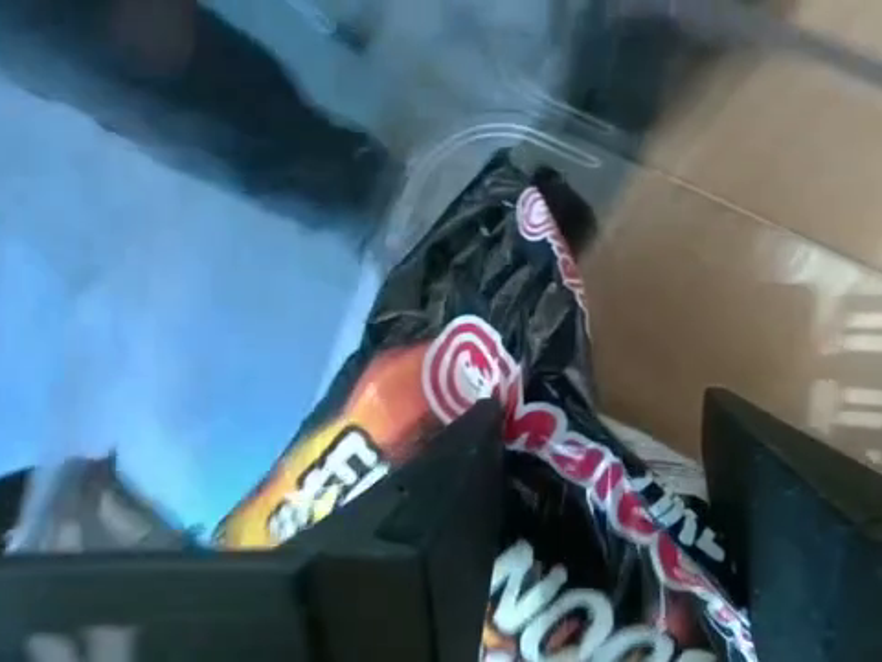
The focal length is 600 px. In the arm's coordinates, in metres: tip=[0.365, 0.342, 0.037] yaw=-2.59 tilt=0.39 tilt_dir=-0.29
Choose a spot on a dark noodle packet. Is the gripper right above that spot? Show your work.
Dark noodle packet: pixel (563, 512)
Spot straight below the gripper: (590, 435)
Gap right in the image ≈ -0.001 m
Gap up in the image ≈ -0.007 m
Image right, in the arm's axes = (cos(yaw), sin(yaw)) = (cos(-2.59), sin(-2.59)) = (-0.852, -0.524)
Image up, in the arm's axes = (-sin(yaw), cos(yaw)) = (0.524, -0.852)
Move = gap right × image right + gap up × image up = -0.001 × (-0.852, -0.524) + (-0.007) × (0.524, -0.852) = (-0.003, 0.006) m
New position = tip + move = (0.365, 0.342) + (-0.003, 0.006) = (0.362, 0.348) m
Distance to move = √((-0.003)² + 0.006²) = 0.007 m
Lined up (within 0.02 m)? 0.007 < 0.02, so yes
